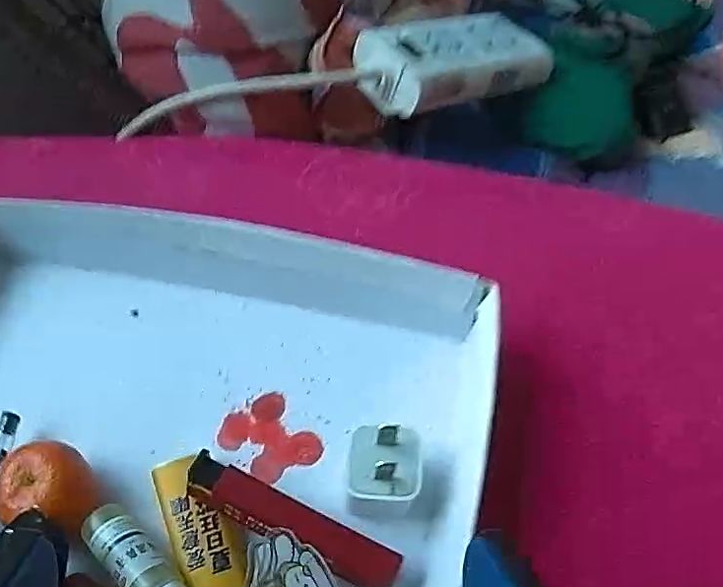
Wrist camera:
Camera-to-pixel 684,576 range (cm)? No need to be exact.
around 20 centimeters

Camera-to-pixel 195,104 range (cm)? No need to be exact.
around 31 centimeters

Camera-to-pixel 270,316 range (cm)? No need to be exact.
around 26 centimeters

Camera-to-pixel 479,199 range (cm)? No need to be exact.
around 30 centimeters

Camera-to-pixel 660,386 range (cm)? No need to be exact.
around 24 centimeters

